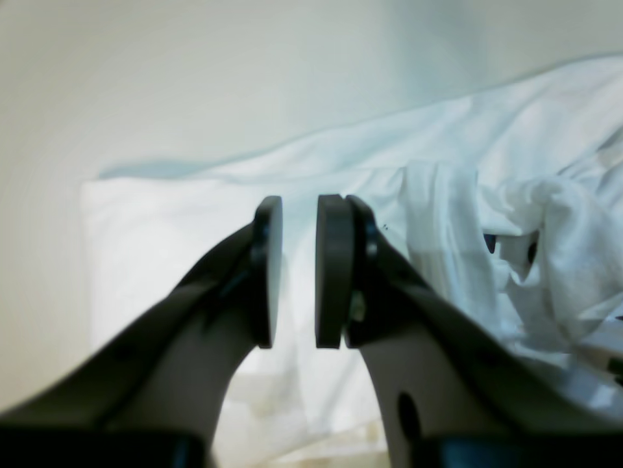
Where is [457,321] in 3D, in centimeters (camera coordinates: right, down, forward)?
(2.9, 1.7, 6.9)

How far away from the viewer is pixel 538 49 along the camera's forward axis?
23.1cm

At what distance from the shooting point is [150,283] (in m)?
0.204

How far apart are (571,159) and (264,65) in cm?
20.3

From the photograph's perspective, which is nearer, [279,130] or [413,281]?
[413,281]

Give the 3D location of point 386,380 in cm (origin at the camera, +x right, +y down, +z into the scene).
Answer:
(1.9, 3.7, 8.9)

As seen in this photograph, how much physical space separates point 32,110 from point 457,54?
10.34 inches

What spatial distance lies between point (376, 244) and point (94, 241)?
0.592ft

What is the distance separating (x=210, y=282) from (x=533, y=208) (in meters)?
0.207

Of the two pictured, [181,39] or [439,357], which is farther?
[181,39]

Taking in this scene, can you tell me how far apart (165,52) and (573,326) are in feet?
0.973

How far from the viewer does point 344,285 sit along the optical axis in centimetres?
9.6

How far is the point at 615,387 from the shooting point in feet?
0.692

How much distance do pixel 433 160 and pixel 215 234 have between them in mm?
141

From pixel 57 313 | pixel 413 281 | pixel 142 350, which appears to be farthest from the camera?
pixel 57 313

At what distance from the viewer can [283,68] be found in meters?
0.219

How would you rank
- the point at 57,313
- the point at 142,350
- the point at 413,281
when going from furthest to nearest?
the point at 57,313
the point at 413,281
the point at 142,350

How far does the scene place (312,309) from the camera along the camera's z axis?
0.207 metres

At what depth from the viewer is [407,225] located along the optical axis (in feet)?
0.706

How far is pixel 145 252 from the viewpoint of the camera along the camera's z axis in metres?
0.205

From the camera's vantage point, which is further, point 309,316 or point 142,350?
point 309,316

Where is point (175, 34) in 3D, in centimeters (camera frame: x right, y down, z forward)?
(-8.3, -12.2, 21.7)

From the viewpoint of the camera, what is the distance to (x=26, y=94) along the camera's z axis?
20.8 cm
